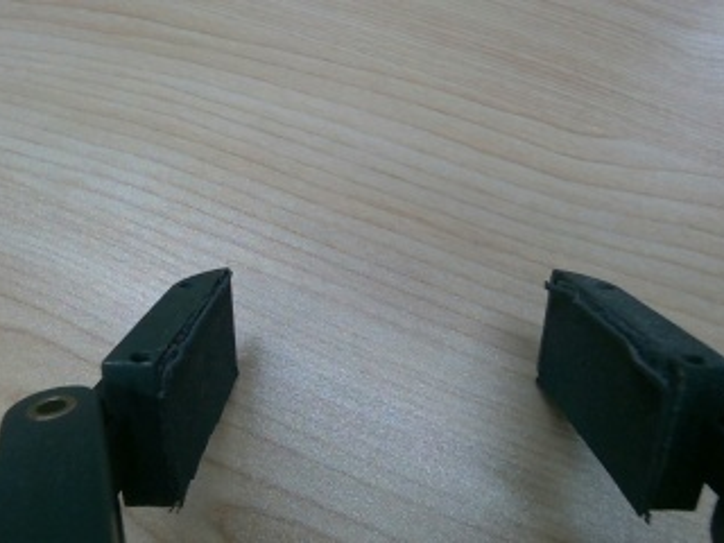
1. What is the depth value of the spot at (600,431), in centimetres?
about 7.4 cm
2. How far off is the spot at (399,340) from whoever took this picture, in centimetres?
about 10.9 cm
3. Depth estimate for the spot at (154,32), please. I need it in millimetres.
about 162 mm
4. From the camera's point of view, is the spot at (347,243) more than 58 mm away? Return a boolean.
true
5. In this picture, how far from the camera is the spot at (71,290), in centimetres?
about 11.3 cm
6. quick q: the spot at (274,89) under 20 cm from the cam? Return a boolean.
true
